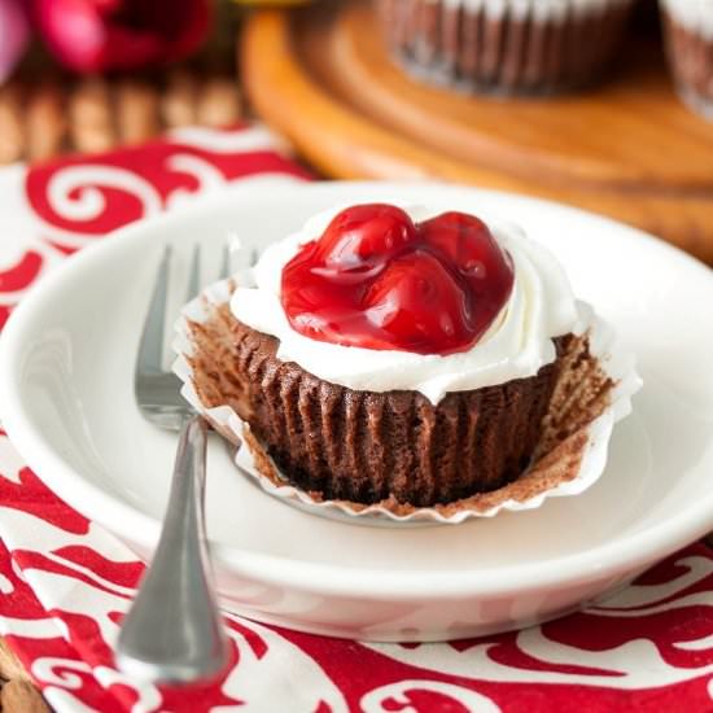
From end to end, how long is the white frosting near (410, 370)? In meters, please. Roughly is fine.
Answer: Around 0.07 m long.
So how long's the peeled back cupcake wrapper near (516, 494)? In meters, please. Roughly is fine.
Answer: I'd guess 0.09 m.
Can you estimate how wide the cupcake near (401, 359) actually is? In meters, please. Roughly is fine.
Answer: My estimate is 0.06 m.
